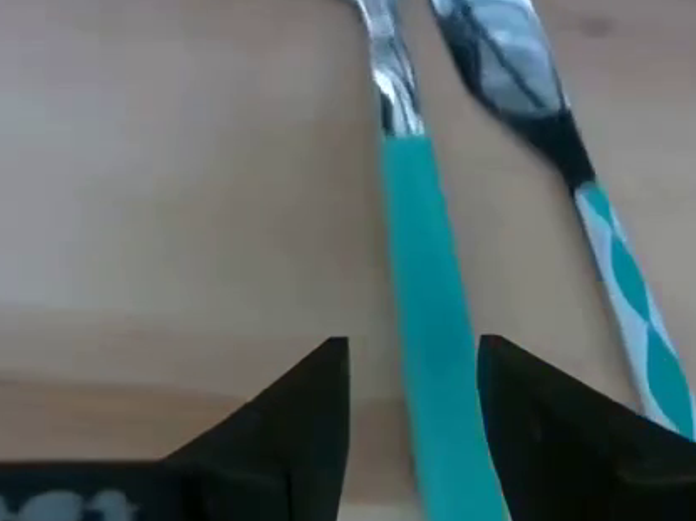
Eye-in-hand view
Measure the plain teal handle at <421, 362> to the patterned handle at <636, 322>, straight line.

5.9 cm.

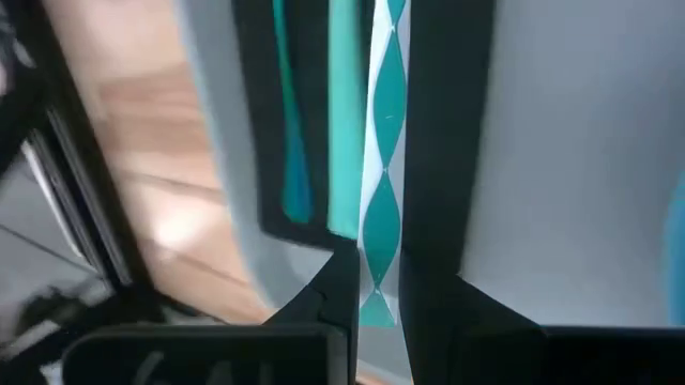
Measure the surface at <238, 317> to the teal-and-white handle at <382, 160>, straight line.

26.3 cm.

